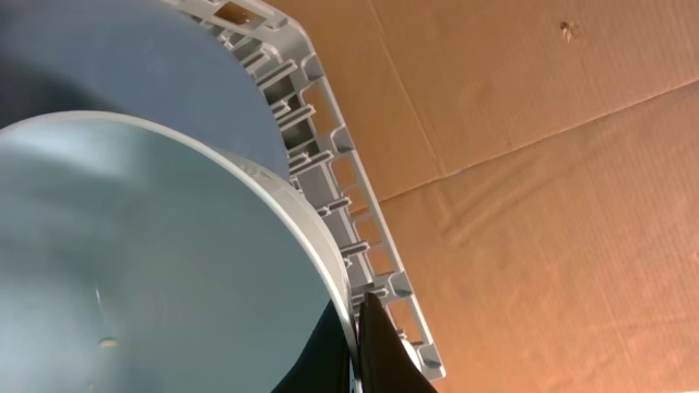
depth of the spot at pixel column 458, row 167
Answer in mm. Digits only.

491

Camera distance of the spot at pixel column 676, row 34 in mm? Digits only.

377

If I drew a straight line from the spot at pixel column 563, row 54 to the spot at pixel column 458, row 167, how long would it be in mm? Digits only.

180

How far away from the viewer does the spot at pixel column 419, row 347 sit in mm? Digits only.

444

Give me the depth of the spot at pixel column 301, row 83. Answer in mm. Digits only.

429

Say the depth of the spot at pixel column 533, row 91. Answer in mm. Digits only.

434

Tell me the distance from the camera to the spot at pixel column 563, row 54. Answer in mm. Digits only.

413

